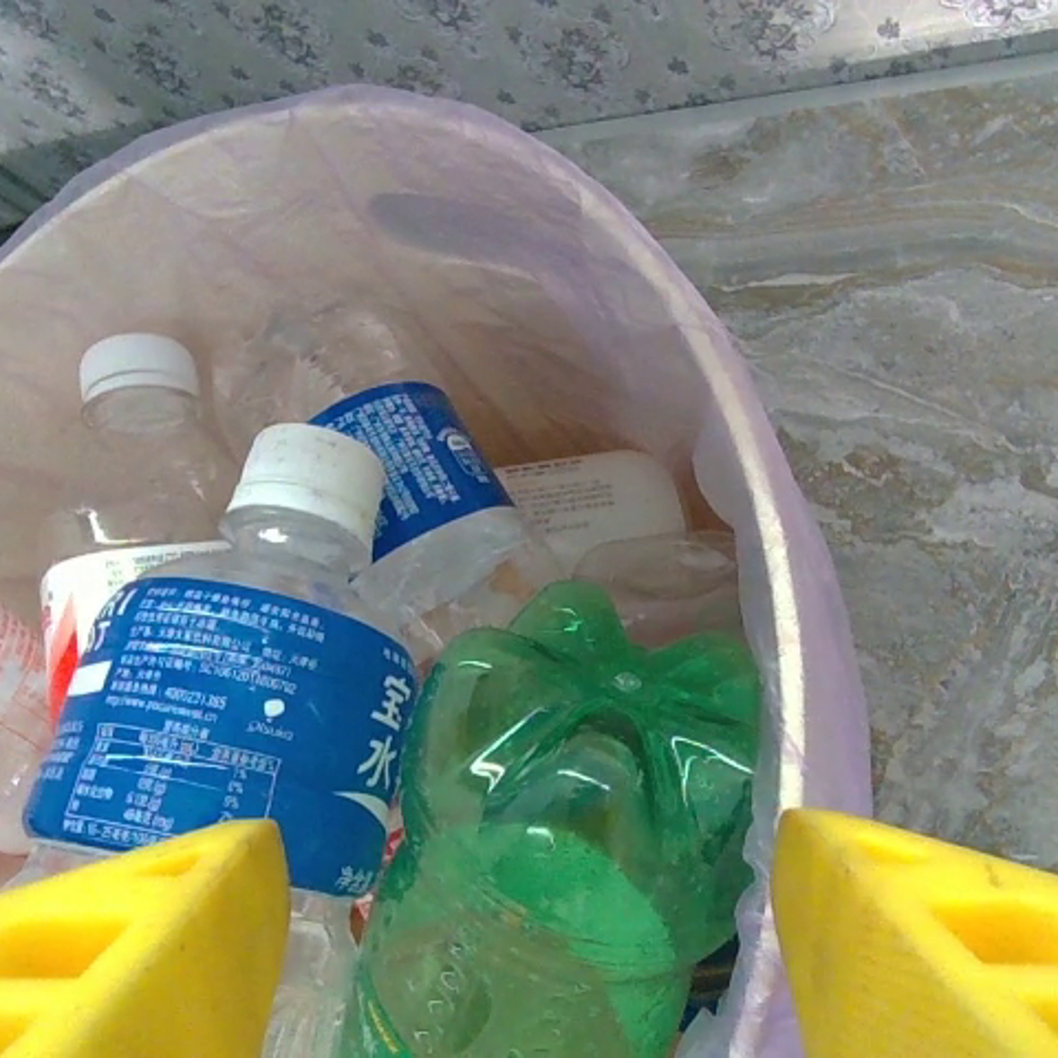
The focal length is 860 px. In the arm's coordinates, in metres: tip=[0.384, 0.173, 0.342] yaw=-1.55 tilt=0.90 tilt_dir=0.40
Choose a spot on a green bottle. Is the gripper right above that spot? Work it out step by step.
Green bottle: at (585, 838)
Going straight down, the gripper lands at: (619, 856)
Gap right in the image ≈ -0.004 m
Gap up in the image ≈ 0.003 m
Image right, in the arm's axes = (cos(yaw), sin(yaw)) = (cos(-1.55), sin(-1.55)) = (0.021, -1.000)
Image up, in the arm's axes = (-sin(yaw), cos(yaw)) = (1.000, 0.021)
Move = gap right · image right + gap up · image up = -0.004 · (0.021, -1.000) + 0.003 · (1.000, 0.021) = (0.003, 0.004) m
New position = tip + move = (0.384, 0.173) + (0.003, 0.004) = (0.387, 0.177) m
Distance to move = √(0.003² + 0.004²) = 0.005 m
Lined up (within 0.02 m)? 0.005 < 0.02, so yes
